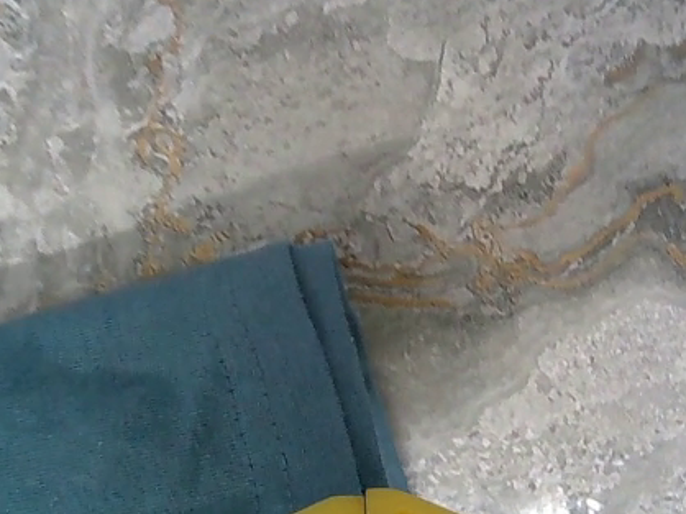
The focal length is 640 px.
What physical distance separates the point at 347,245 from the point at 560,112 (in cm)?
5.3

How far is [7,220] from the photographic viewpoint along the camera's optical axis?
139mm

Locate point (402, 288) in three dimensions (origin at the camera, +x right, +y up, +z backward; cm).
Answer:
(1.3, -0.7, -13.8)

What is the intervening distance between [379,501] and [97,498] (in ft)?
0.26

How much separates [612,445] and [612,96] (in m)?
0.08

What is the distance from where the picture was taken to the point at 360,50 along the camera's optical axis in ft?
0.44

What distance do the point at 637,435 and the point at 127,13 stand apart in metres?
0.14

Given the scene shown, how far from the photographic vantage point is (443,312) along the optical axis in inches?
5.43

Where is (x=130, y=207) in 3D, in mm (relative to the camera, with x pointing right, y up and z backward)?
(-45, 10, -138)

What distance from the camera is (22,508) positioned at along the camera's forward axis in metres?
0.14

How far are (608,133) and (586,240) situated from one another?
0.02 m

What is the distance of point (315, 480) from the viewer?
133mm

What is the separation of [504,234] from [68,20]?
0.10 m

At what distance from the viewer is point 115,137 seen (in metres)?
0.14

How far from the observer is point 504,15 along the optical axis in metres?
0.13

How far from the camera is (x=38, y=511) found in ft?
0.45

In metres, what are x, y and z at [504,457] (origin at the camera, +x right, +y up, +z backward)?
(0.036, -0.045, -0.140)

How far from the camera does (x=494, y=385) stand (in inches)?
5.47
